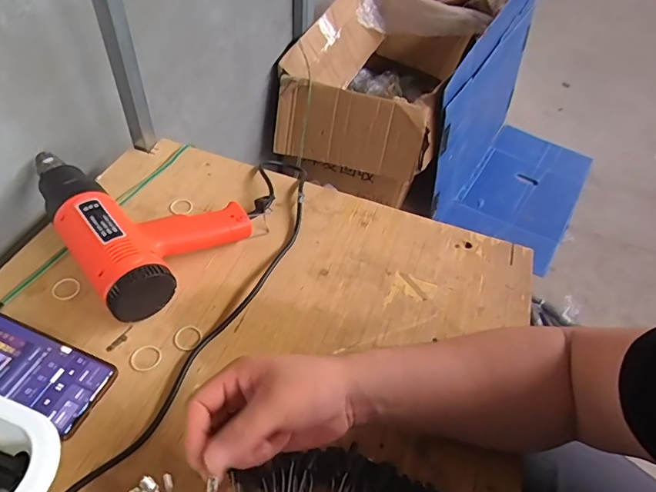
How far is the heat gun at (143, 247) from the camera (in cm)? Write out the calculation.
Opposite edges: (35, 167), (253, 226)
True size ≈ 27.5 cm
Apparent size = sqrt((253 - 35)^2 + (226 - 167)^2) = 226 px
Focal length ≈ 450 px
Distance from the camera = focal length * true size / apparent size = 450 * 27.5 / 226 = 54.8 cm
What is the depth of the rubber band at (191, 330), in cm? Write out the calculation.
Opposite edges: (172, 338), (202, 338)
True size ≈ 3.2 cm
Apparent size = 202 - 172 = 30 px
Distance from the camera = focal length * true size / apparent size = 450 * 3.2 / 30 = 48.0 cm
